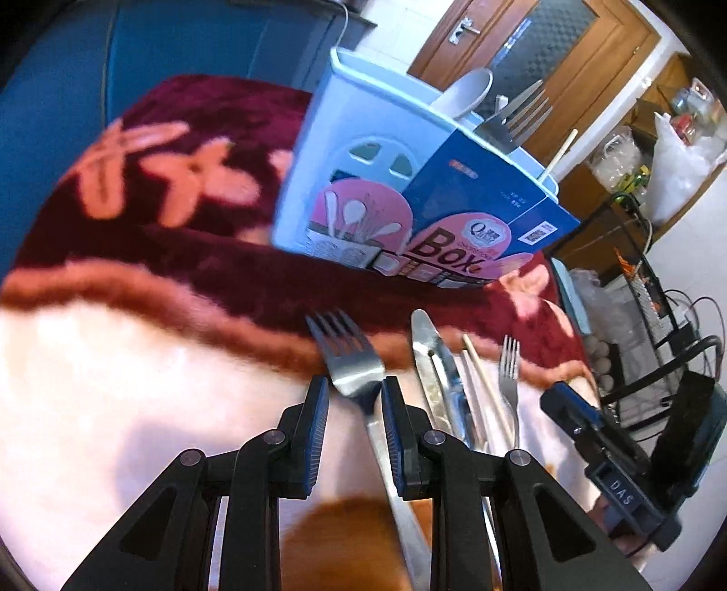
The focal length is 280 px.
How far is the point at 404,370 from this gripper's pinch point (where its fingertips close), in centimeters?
3.5

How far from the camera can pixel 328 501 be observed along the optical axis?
0.105 metres

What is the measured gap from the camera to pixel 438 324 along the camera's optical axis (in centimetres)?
18.2

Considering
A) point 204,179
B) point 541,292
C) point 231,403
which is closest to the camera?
point 231,403

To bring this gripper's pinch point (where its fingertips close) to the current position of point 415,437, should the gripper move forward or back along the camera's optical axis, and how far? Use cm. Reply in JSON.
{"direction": "back", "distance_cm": 5.0}

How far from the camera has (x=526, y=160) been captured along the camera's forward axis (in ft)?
0.556

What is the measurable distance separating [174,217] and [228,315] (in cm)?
8.8

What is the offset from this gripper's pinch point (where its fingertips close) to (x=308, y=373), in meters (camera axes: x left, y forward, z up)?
(0.023, 0.000, 0.005)

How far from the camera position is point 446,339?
178mm

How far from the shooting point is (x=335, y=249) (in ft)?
0.531

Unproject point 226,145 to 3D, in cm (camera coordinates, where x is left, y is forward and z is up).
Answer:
(11.1, 18.8, 14.0)

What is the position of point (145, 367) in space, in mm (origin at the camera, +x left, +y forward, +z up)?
(95, 98, -25)

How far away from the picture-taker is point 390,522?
108 mm

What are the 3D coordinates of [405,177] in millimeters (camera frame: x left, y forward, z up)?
(-21, 113, 59)

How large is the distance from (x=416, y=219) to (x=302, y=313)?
0.077 metres

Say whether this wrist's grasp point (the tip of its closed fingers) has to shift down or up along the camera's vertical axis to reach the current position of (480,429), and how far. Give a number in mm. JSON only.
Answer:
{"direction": "down", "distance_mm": 40}

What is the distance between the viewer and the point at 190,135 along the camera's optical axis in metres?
0.178

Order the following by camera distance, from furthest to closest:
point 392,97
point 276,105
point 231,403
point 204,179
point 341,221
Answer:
point 276,105
point 204,179
point 341,221
point 231,403
point 392,97

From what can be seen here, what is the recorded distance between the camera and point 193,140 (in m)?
0.177

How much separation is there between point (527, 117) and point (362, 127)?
78 mm

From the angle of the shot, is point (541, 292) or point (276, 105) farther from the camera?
point (541, 292)

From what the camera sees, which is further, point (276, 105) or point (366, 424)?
point (276, 105)

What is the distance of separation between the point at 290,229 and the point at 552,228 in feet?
0.532

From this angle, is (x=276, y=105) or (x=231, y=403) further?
(x=276, y=105)

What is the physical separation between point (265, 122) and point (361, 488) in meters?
0.314

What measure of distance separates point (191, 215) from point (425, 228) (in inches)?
5.84

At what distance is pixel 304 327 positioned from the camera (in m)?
0.142
